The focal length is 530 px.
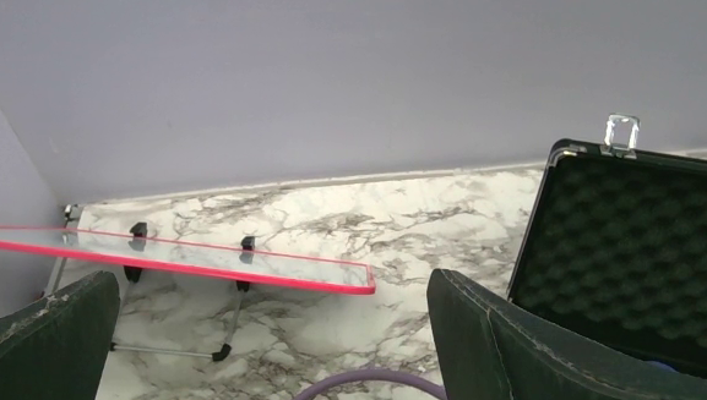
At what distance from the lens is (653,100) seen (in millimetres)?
776

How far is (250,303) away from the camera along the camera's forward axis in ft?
2.16

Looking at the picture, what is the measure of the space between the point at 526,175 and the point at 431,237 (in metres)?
0.19

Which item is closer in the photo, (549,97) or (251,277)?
(251,277)

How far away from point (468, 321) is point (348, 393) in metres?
0.50

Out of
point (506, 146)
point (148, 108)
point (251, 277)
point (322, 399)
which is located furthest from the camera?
point (506, 146)

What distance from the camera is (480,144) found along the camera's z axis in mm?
801

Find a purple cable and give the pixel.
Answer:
(325, 383)

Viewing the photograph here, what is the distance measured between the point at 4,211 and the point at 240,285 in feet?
1.05

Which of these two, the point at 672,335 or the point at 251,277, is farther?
the point at 672,335

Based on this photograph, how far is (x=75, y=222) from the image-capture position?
77.2 cm

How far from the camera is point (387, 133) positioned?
0.77m

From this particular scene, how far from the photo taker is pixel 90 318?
121 mm

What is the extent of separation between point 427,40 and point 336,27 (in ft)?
0.37

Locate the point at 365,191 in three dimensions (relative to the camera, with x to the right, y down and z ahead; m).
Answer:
(0.016, -0.012, 0.797)

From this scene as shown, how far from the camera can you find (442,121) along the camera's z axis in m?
0.76

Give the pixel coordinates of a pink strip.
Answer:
(134, 253)

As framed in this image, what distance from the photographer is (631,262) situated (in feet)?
1.81

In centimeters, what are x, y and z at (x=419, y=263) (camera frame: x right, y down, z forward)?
(8.4, 8.4, 70.3)
